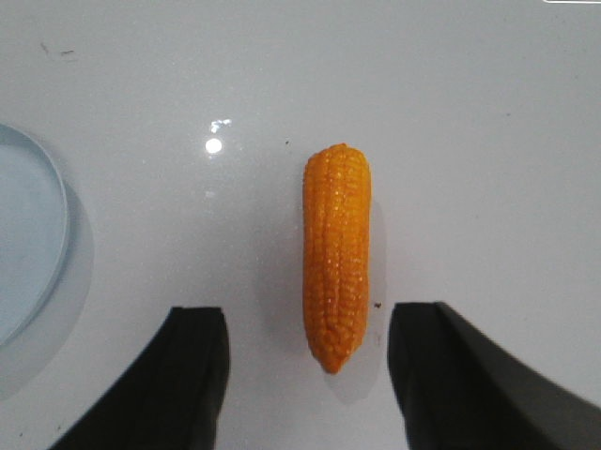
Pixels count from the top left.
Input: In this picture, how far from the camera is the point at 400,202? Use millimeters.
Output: 319 mm
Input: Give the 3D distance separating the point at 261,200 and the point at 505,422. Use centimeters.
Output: 26.2 cm
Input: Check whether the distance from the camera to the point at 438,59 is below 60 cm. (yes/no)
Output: yes
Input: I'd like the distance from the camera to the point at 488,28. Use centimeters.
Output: 36.6 cm
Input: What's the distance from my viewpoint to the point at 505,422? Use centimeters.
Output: 7.4 cm
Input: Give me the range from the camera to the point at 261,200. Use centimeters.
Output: 32.6 cm
